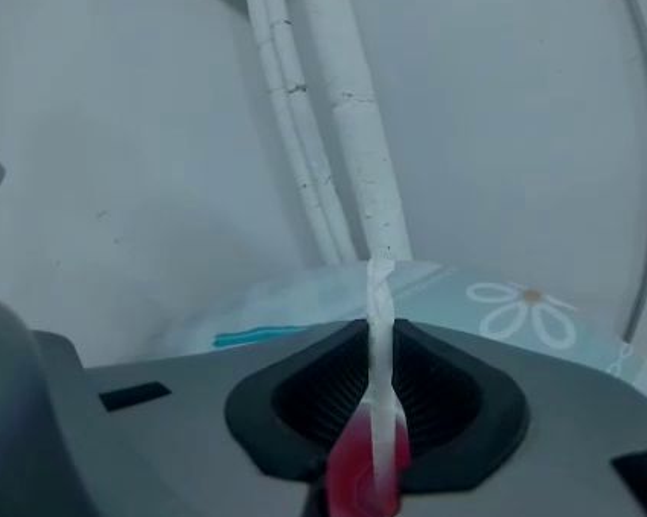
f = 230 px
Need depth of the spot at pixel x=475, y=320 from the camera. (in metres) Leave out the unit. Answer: 0.224
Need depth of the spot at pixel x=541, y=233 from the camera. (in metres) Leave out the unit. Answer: 0.361
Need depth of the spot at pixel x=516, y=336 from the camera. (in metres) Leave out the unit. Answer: 0.179
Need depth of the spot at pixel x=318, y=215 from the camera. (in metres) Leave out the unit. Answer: 0.530
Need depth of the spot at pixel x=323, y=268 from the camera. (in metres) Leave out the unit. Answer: 0.510
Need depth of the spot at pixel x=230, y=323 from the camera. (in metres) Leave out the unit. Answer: 0.430
